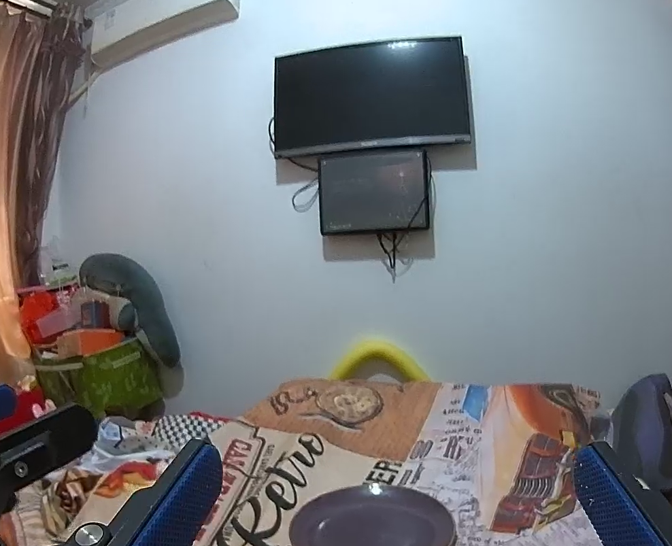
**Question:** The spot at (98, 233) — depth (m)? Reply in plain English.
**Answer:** Seen from the camera, the spot at (98, 233) lies at a depth of 1.88 m.

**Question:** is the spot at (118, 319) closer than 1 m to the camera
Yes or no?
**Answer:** No.

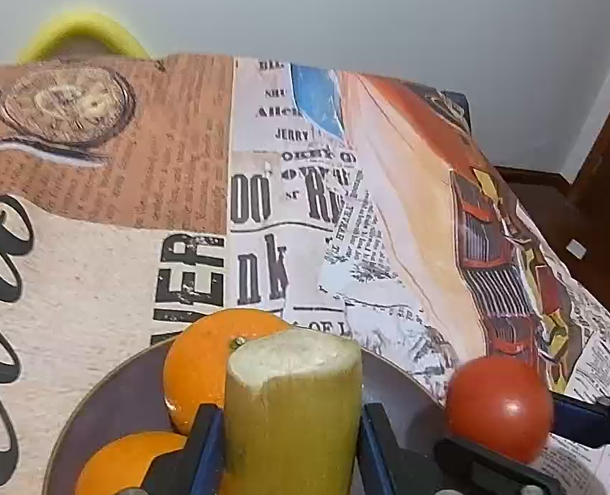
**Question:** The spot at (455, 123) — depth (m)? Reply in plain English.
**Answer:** Seen from the camera, the spot at (455, 123) lies at a depth of 0.49 m.

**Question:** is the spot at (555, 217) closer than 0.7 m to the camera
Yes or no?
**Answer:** No.

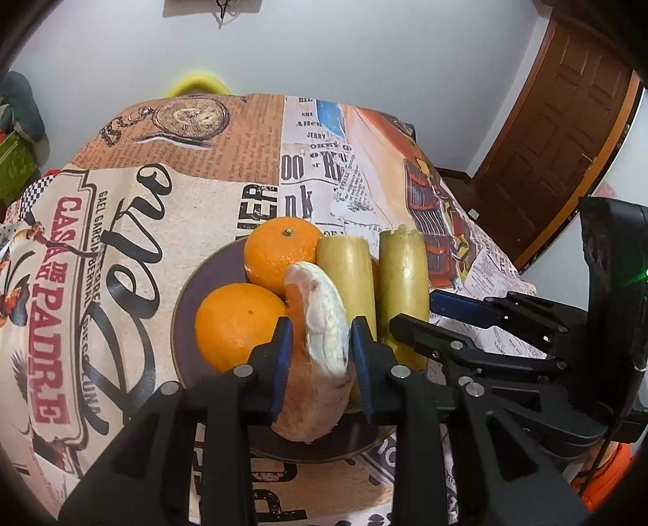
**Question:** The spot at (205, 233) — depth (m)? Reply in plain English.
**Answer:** Seen from the camera, the spot at (205, 233) lies at a depth of 0.22 m.

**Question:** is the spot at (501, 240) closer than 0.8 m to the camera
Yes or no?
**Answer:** No.

